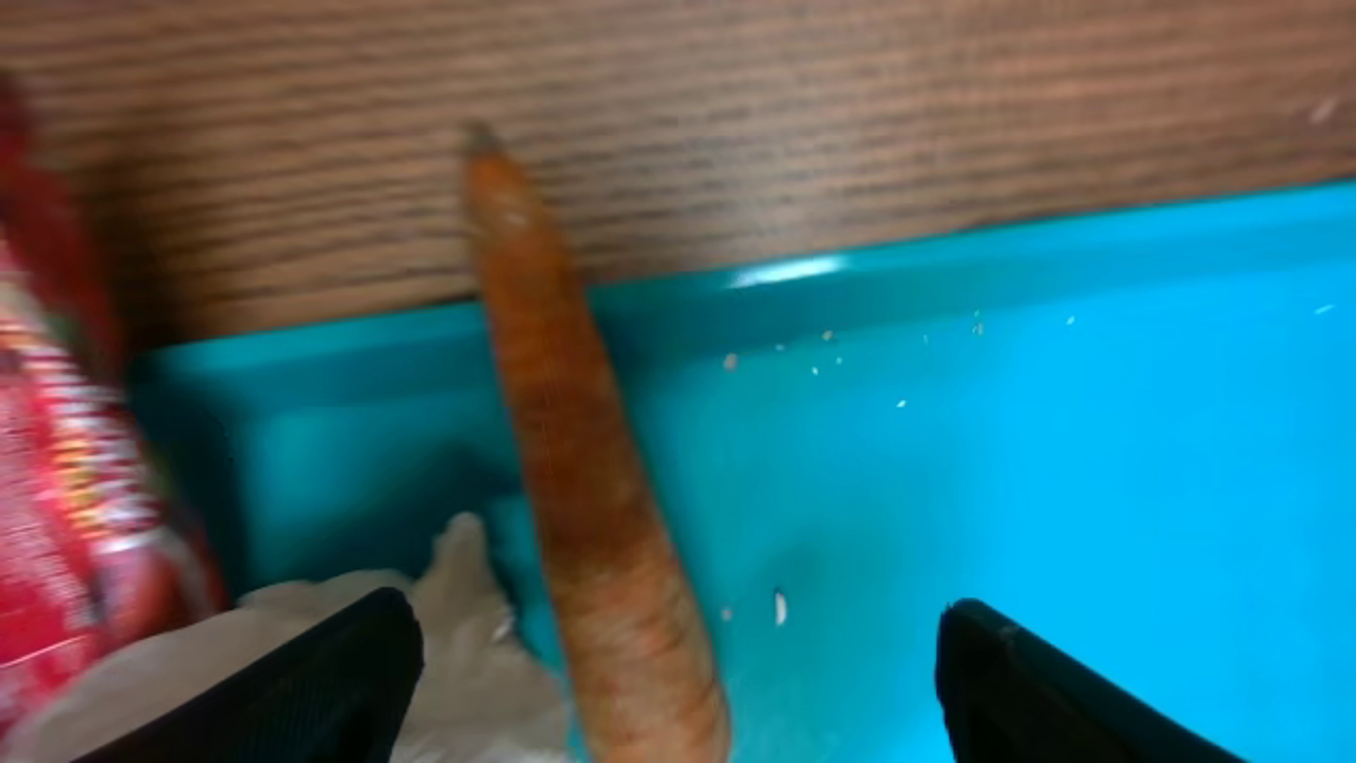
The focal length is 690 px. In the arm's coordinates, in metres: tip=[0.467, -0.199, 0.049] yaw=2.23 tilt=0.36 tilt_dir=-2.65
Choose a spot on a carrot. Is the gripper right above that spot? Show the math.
Carrot: at (632, 632)
Going straight down, the gripper lands at: (666, 572)
Gap right in the image ≈ -0.005 m
Gap up in the image ≈ -0.009 m
Image right, in the arm's axes = (cos(yaw), sin(yaw)) = (cos(2.23), sin(2.23)) = (-0.612, 0.790)
Image up, in the arm's axes = (-sin(yaw), cos(yaw)) = (-0.790, -0.612)
Move = gap right · image right + gap up · image up = -0.005 · (-0.612, 0.790) + (-0.009) · (-0.790, -0.612) = (0.010, 0.002) m
Goal = tip + move = (0.467, -0.199) + (0.010, 0.002) = (0.477, -0.197) m
Distance to move = √(0.010² + 0.002²) = 0.010 m
Lined up (within 0.02 m)? 0.010 < 0.02, so yes
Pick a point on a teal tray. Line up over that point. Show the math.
Teal tray: at (1051, 444)
Going straight down, the gripper lands at: (666, 572)
Gap right in the image ≈ 0.082 m
Gap up in the image ≈ 0.018 m
Image right, in the arm's axes = (cos(yaw), sin(yaw)) = (cos(2.23), sin(2.23)) = (-0.612, 0.790)
Image up, in the arm's axes = (-sin(yaw), cos(yaw)) = (-0.790, -0.612)
Move = gap right · image right + gap up · image up = 0.082 · (-0.612, 0.790) + 0.018 · (-0.790, -0.612) = (-0.064, 0.054) m
Goal = tip + move = (0.467, -0.199) + (-0.064, 0.054) = (0.403, -0.145) m
Distance to move = √((-0.064)² + 0.054²) = 0.084 m
Lined up before moving (within 0.02 m)? 0.084 ≥ 0.02, so no
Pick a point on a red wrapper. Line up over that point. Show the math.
Red wrapper: at (111, 581)
Going straight down, the gripper lands at: (666, 572)
Gap right in the image ≈ -0.084 m
Gap up in the image ≈ 0.002 m
Image right, in the arm's axes = (cos(yaw), sin(yaw)) = (cos(2.23), sin(2.23)) = (-0.612, 0.790)
Image up, in the arm's axes = (-sin(yaw), cos(yaw)) = (-0.790, -0.612)
Move = gap right · image right + gap up · image up = -0.084 · (-0.612, 0.790) + 0.002 · (-0.790, -0.612) = (0.050, -0.068) m
Goal = tip + move = (0.467, -0.199) + (0.050, -0.068) = (0.517, -0.267) m
Distance to move = √(0.050² + (-0.068)²) = 0.084 m
Lined up before moving (within 0.02 m)? 0.084 ≥ 0.02, so no
